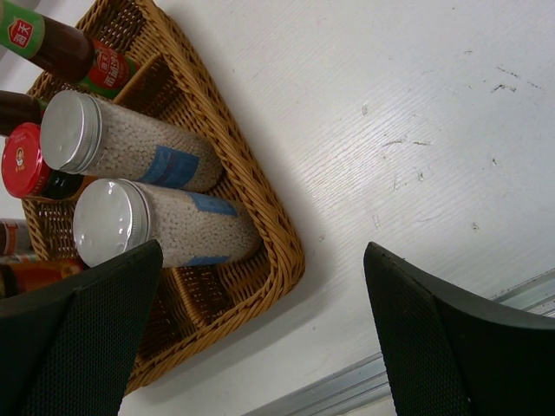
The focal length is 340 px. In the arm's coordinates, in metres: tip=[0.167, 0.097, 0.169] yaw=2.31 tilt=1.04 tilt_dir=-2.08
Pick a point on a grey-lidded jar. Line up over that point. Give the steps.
Grey-lidded jar: at (91, 136)
Where the gripper would land: (360, 245)
Gap right in the picture ~ -0.141 m
Gap up in the picture ~ 0.073 m
Picture right, in the arm's axes = (cos(yaw), sin(yaw)) = (cos(2.31), sin(2.31)) = (-0.674, 0.739)
Picture up, in the arm's axes = (-sin(yaw), cos(yaw)) = (-0.739, -0.674)
Move = gap right * picture right + gap up * picture up = -0.141 * (-0.674, 0.739) + 0.073 * (-0.739, -0.674) = (0.041, -0.153) m
New position = tip + move = (0.167, 0.097) + (0.041, -0.153) = (0.208, -0.056) m
Distance to move = sqrt(0.041**2 + (-0.153)**2) = 0.158 m
Already lined up (within 0.02 m)? 0.158 >= 0.02, so no
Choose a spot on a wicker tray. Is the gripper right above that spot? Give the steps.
Wicker tray: at (201, 303)
Where the gripper would land: (360, 245)
Gap right in the picture ~ -0.131 m
Gap up in the picture ~ -0.054 m
Picture right, in the arm's axes = (cos(yaw), sin(yaw)) = (cos(2.31), sin(2.31)) = (-0.674, 0.739)
Picture up, in the arm's axes = (-sin(yaw), cos(yaw)) = (-0.739, -0.674)
Move = gap right * picture right + gap up * picture up = -0.131 * (-0.674, 0.739) + (-0.054) * (-0.739, -0.674) = (0.128, -0.060) m
New position = tip + move = (0.167, 0.097) + (0.128, -0.060) = (0.295, 0.037) m
Distance to move = sqrt(0.128**2 + (-0.060)**2) = 0.141 m
Lined up (within 0.02 m)? 0.141 >= 0.02, so no
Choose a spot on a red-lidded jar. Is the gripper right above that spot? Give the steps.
Red-lidded jar: at (28, 177)
Where the gripper would land: (360, 245)
Gap right in the picture ~ -0.238 m
Gap up in the picture ~ 0.053 m
Picture right, in the arm's axes = (cos(yaw), sin(yaw)) = (cos(2.31), sin(2.31)) = (-0.674, 0.739)
Picture up, in the arm's axes = (-sin(yaw), cos(yaw)) = (-0.739, -0.674)
Move = gap right * picture right + gap up * picture up = -0.238 * (-0.674, 0.739) + 0.053 * (-0.739, -0.674) = (0.121, -0.212) m
New position = tip + move = (0.167, 0.097) + (0.121, -0.212) = (0.288, -0.115) m
Distance to move = sqrt(0.121**2 + (-0.212)**2) = 0.244 m
Lined up (within 0.02 m)? 0.244 >= 0.02, so no
